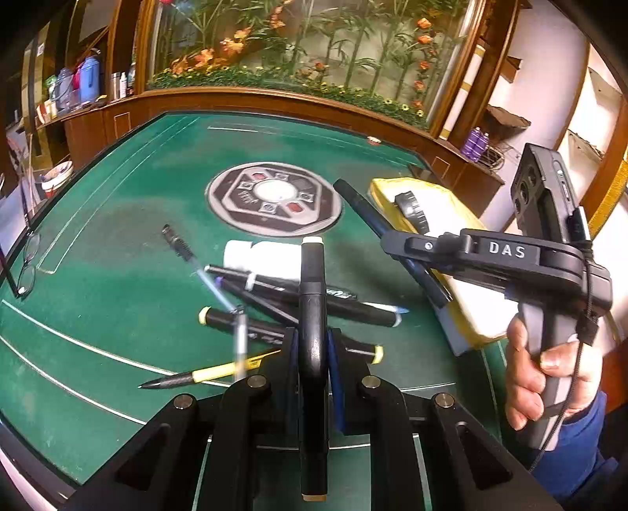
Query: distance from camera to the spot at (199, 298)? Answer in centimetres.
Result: Depth: 20.0 centimetres.
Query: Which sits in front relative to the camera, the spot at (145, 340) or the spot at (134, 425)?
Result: The spot at (134, 425) is closest.
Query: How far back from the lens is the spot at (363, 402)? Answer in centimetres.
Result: The depth is 7.2 centimetres.
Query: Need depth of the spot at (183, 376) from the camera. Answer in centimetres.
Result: Maybe 14.8 centimetres.
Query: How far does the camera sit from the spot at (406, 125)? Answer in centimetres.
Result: The depth is 114.9 centimetres.
